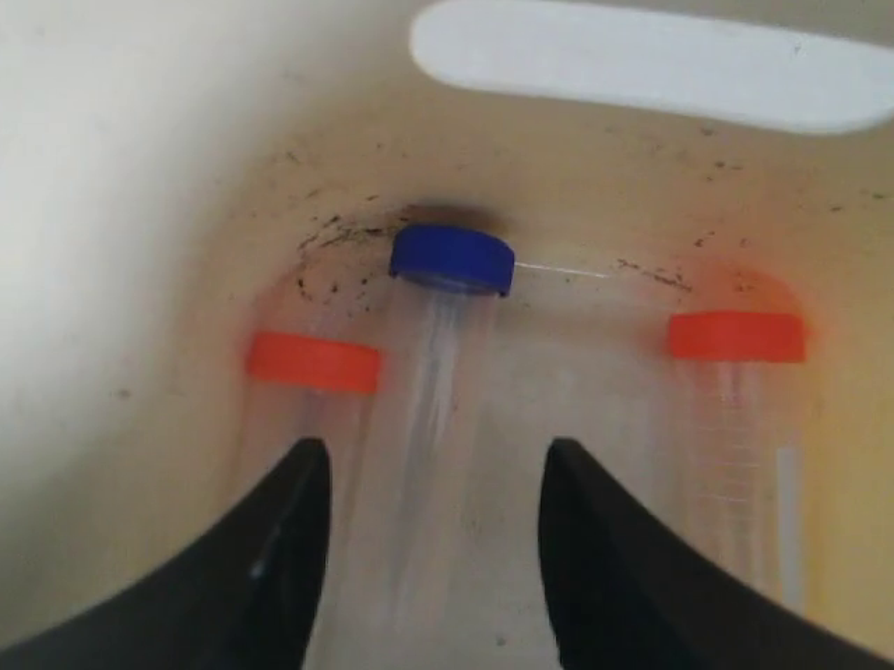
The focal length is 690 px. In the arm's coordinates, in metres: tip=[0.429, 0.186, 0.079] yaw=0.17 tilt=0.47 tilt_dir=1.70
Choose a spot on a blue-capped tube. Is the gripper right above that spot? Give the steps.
Blue-capped tube: at (435, 351)
Where the gripper would land: (431, 448)
Gap right in the image ≈ 0.000 m
Gap up in the image ≈ 0.027 m
Image right, in the arm's axes = (cos(yaw), sin(yaw)) = (cos(0.17), sin(0.17)) = (0.986, 0.169)
Image up, in the arm's axes = (-sin(yaw), cos(yaw)) = (-0.169, 0.986)
Move = gap right × image right + gap up × image up = 0.000 × (0.986, 0.169) + 0.027 × (-0.169, 0.986) = (-0.005, 0.027) m
New position = tip + move = (0.429, 0.186) + (-0.005, 0.027) = (0.424, 0.213) m
Length of the move = √((-0.005)² + 0.027²) = 0.027 m
Lined up (within 0.02 m)? 0.027 ≥ 0.02, so no
